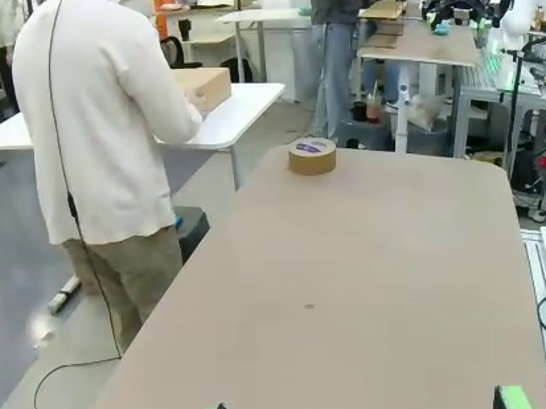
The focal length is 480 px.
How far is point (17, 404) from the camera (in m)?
1.60
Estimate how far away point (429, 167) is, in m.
1.10
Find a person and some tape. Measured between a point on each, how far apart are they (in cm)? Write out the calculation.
Person: at (111, 127), depth ≈ 98.7 cm
Tape: at (311, 155), depth ≈ 105.1 cm
Difference in the image plane ≈ 45.6 cm
Depth difference = 105.1 − 98.7 = 6.4 cm
Distance = √(difference in the image plane² + depth difference²) = √(45.6² + 6.4²) = 46.0 cm
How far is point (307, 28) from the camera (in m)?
3.38
